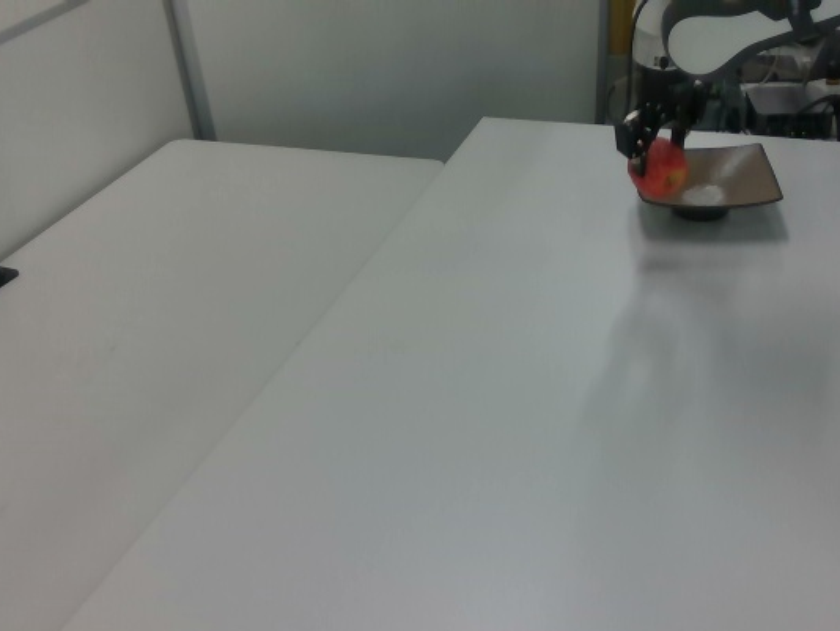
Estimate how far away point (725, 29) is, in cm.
100.4
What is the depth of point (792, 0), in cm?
95.5
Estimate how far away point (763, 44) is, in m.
0.999
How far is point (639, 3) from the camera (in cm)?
115.3
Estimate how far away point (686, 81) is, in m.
1.211
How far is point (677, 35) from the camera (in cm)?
103.5
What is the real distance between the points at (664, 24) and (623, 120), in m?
0.204
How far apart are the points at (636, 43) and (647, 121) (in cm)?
11.3
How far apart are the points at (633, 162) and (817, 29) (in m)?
0.377
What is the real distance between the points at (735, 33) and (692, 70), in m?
0.063
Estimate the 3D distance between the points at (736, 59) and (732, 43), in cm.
2.1
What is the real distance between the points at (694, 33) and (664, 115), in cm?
24.1
